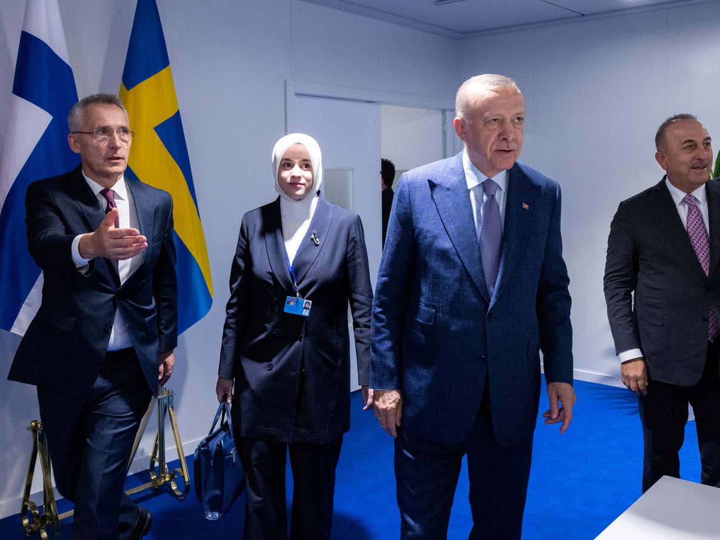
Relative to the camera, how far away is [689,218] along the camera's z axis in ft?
8.44

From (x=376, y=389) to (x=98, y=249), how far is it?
94 cm

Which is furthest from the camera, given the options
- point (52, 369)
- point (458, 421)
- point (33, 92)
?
point (33, 92)

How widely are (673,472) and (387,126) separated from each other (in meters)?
4.24

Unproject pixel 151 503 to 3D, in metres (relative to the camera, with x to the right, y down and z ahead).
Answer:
(-0.98, 1.10, 3.43)

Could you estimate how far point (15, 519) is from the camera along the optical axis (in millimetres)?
3333

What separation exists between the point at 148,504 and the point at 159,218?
4.95 feet

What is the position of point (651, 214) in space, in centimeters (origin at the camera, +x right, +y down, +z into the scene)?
(106, -20, 260)

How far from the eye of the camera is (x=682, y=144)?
2564 millimetres

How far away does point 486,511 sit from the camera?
80.4 inches

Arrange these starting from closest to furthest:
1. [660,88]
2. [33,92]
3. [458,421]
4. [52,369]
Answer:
[458,421] → [52,369] → [33,92] → [660,88]

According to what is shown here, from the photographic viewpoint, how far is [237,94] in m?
4.27

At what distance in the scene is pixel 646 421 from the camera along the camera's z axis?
261 centimetres

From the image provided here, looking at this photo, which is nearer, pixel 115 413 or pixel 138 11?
pixel 115 413

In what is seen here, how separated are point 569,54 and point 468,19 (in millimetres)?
819

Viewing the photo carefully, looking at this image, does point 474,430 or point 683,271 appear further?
point 683,271

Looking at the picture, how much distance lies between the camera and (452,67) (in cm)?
606

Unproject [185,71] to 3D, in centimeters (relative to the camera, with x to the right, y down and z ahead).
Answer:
(-96, -108, 398)

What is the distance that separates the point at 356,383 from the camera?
17.9 feet

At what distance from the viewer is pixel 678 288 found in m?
2.51

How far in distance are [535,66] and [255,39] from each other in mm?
2430

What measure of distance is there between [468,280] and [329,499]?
3.64ft
